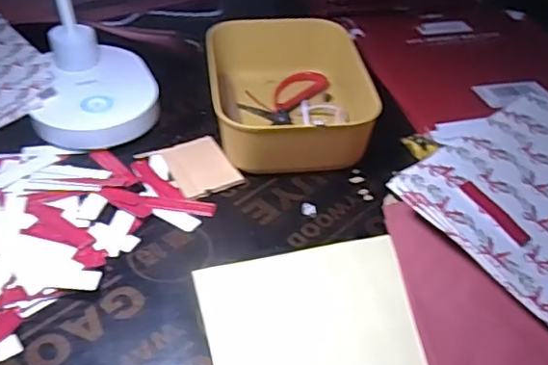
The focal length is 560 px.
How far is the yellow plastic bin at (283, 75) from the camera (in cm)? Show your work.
Opposite edges: (210, 98), (380, 98)
Actual span ~ 16.0 cm
Apparent span = 380 - 210 = 170 px
Depth = focal length * actual span / apparent span = 560 * 16.0 / 170 = 52.7 cm
